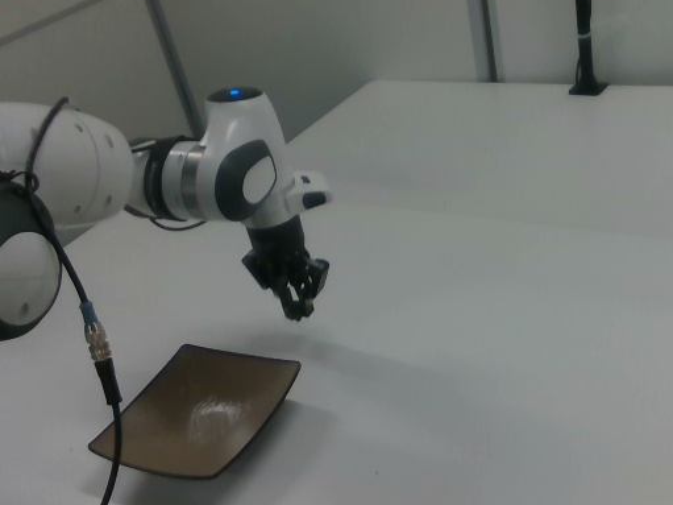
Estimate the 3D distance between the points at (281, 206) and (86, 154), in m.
0.373
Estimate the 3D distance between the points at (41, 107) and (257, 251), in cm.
44.0
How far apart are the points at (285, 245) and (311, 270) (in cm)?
5.9
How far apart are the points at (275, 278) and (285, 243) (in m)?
0.086
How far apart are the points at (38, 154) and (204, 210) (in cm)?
29.6
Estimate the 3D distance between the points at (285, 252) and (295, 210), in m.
0.065
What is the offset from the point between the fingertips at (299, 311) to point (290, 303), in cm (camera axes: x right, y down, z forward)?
-1.4, -1.2, 0.2
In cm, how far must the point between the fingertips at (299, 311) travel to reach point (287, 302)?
2.3
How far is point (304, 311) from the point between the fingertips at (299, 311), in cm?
2.6
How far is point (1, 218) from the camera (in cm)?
56.9
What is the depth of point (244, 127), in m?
0.963
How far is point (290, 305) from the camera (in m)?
1.203
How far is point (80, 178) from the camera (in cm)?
68.9
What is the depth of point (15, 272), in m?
0.562
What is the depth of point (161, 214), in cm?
97.3
